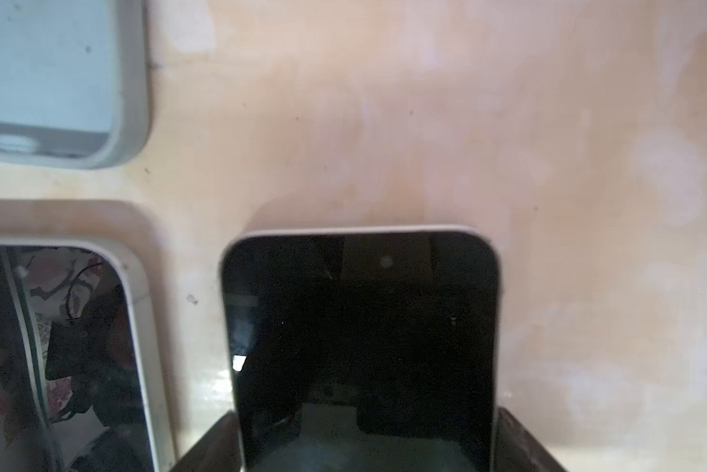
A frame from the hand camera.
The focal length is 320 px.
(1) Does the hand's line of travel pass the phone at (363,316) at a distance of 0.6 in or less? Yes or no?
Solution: no
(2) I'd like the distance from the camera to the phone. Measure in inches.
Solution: 3.2 in
